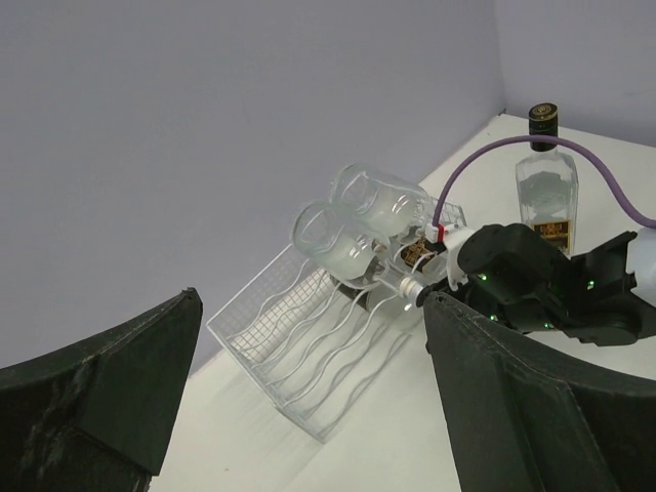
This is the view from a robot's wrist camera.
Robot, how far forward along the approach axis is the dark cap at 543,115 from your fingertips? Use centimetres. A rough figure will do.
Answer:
Something like 31 cm.
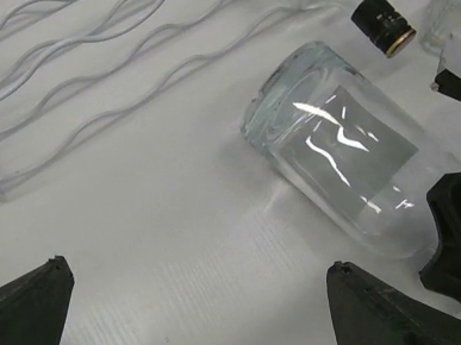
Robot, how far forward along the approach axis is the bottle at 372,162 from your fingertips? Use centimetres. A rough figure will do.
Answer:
Something like 15 cm.
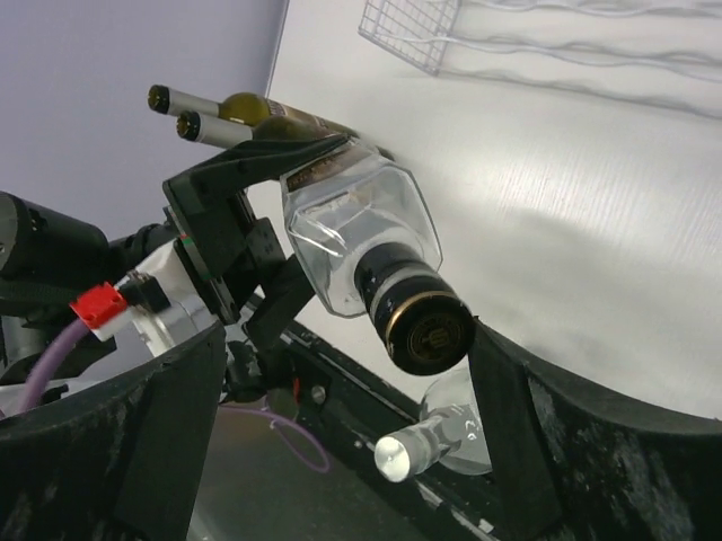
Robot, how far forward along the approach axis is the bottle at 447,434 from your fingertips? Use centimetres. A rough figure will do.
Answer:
Something like 5 cm.
